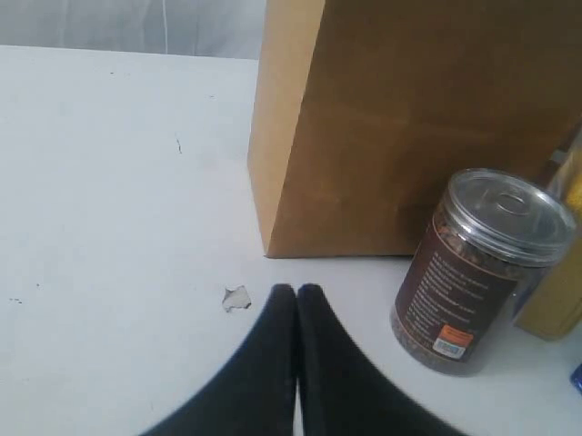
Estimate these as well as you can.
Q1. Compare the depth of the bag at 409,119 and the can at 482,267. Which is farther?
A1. The bag.

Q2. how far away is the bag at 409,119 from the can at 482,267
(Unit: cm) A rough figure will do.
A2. 10 cm.

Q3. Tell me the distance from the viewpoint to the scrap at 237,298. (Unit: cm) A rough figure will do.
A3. 33 cm.

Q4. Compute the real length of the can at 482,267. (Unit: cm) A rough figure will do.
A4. 14 cm.

